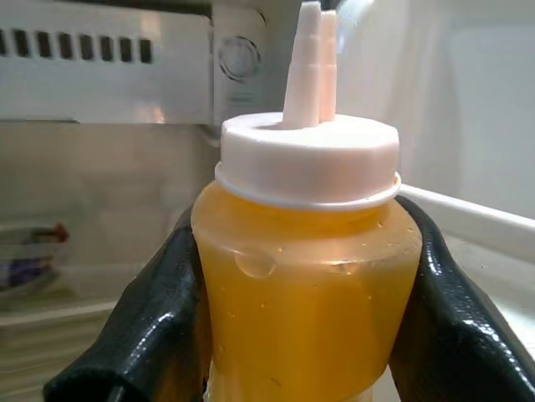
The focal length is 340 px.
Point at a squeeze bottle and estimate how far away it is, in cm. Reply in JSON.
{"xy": [309, 246], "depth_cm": 5.7}
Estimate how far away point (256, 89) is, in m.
0.316
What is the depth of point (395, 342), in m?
0.071
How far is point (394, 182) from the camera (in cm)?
6.7
